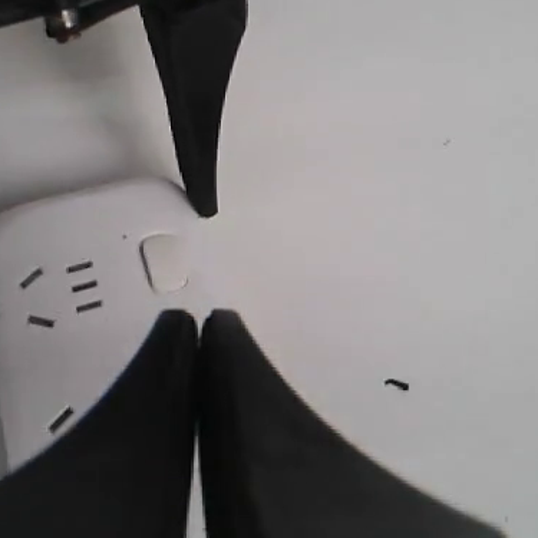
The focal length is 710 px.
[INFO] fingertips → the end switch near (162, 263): 10.1 cm
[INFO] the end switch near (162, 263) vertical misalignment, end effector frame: down by 2.2 cm
